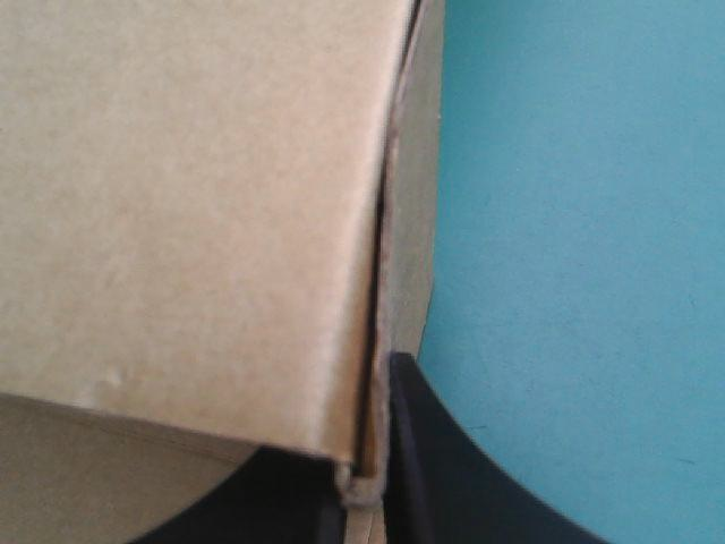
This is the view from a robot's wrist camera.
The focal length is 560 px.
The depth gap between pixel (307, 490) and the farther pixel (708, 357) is 0.16 metres.
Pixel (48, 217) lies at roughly 0.09 metres from the camera.
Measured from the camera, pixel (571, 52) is 0.30 metres away.
